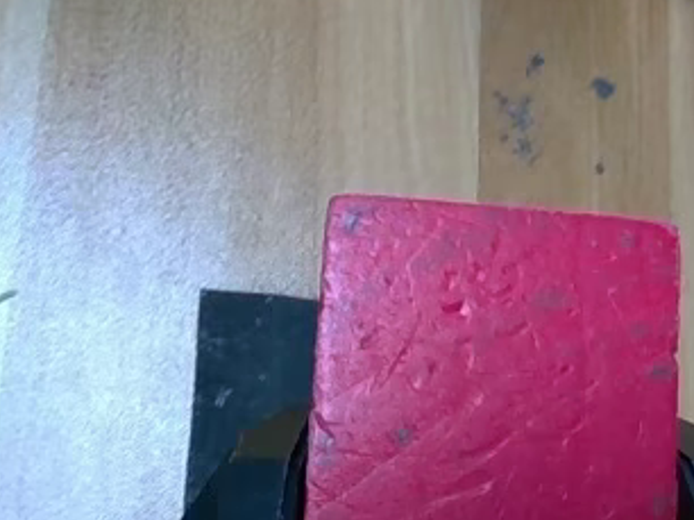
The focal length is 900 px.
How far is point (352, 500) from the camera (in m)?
0.099
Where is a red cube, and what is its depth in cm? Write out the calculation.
Pixel: (491, 387)
Opposite edges: (314, 377), (678, 396)
Apparent size = sqrt((678 - 314)**2 + (396 - 377)**2) = 364 px
True size ~ 4.1 cm
Distance from the camera = focal length * true size / apparent size = 900 * 4.1 / 364 = 10.1 cm
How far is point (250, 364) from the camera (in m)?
0.154
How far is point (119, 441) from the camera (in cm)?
14.7
